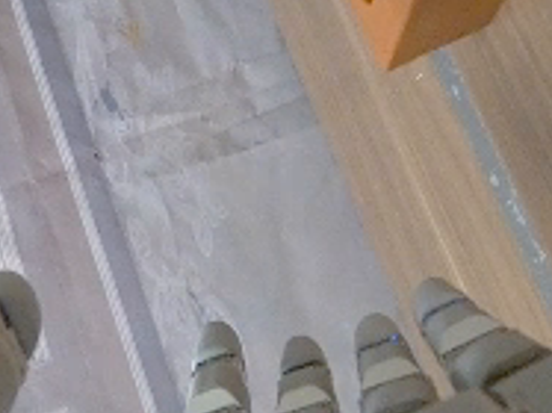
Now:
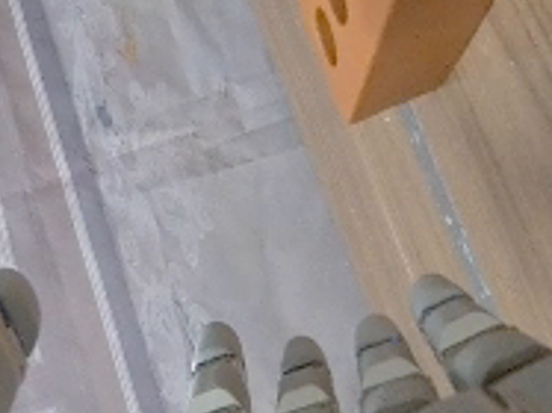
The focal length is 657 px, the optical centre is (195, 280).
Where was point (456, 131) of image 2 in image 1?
[506, 74]
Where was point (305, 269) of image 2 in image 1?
[326, 254]
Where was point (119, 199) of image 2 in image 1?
[127, 186]
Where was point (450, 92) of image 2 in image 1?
[499, 30]
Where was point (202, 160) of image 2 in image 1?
[212, 144]
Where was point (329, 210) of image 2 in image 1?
[348, 191]
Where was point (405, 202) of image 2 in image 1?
[440, 167]
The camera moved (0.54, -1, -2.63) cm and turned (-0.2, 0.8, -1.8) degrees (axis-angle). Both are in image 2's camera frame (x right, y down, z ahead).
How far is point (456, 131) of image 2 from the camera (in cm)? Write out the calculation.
Same point in image 1: (506, 74)
Lens distortion: small, but non-square pixels can throw off triangulation
Depth ≈ 25.3 cm
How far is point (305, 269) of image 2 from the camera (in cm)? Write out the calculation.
Same point in image 1: (326, 254)
Lens distortion: small
Without the rotation = (326, 254) rotated by (0.2, -0.8, 1.8) degrees = (317, 256)
Shift in y = 256 - 269 = -13 px
Pixels from centre = 256 - 280 = -24 px
Depth = (focal length * move down - pixels from centre * move ahead) / shift = (657 * (-1) - (-24) * (-2.63)) / (-13) = (-657 - 63.12) / (-13) = -720.12 / (-13) = 55.4 cm
